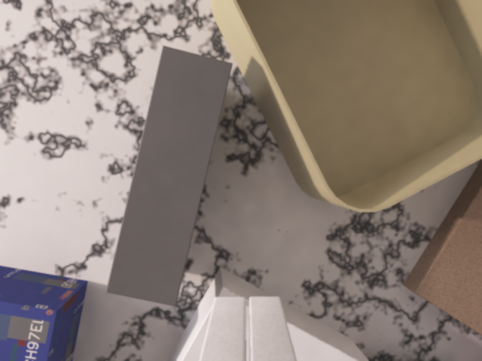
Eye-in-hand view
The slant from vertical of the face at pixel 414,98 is 90 degrees.
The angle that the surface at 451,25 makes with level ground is 90 degrees.
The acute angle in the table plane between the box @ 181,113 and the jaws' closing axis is 76 degrees.
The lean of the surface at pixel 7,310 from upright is 90 degrees.
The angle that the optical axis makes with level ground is 85 degrees.
